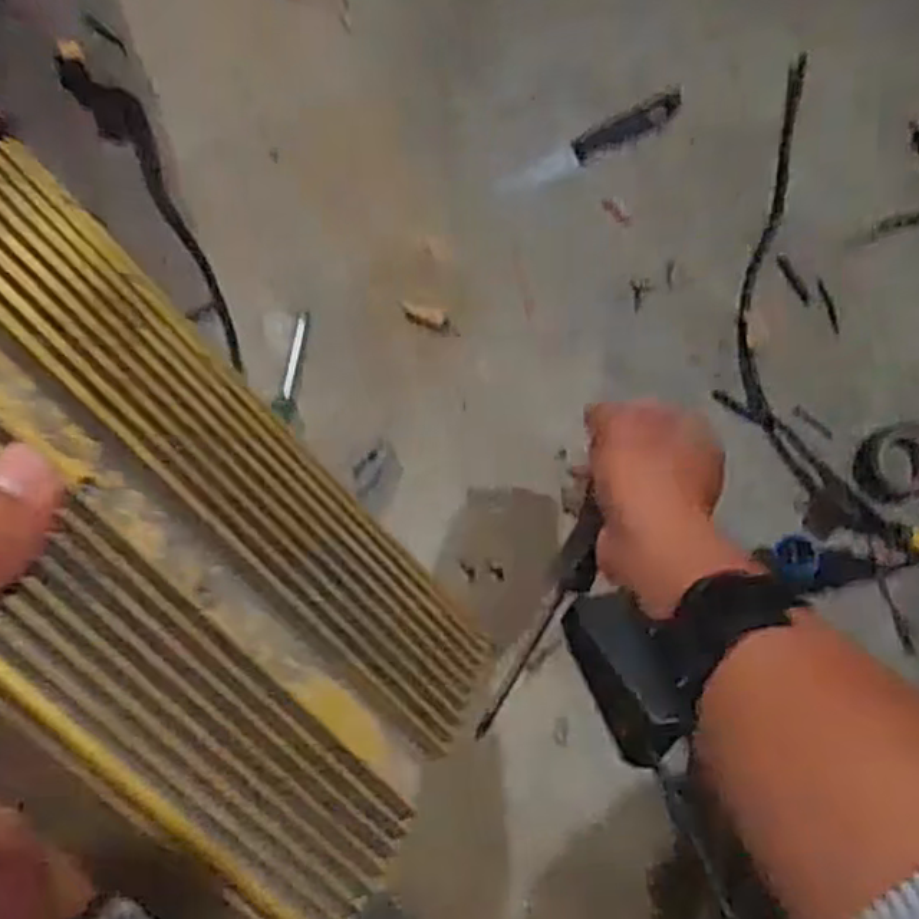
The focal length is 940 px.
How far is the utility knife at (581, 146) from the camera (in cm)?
72.9
